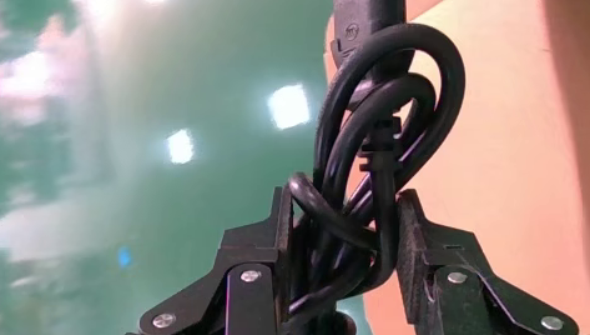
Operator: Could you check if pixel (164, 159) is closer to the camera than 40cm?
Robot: Nope
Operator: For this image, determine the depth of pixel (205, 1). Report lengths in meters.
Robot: 0.602m
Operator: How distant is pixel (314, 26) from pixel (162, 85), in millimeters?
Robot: 274mm
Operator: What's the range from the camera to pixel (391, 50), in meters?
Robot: 0.147m
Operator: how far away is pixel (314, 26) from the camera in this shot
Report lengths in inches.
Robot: 19.0in
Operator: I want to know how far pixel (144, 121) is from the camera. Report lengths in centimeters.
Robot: 73.8cm
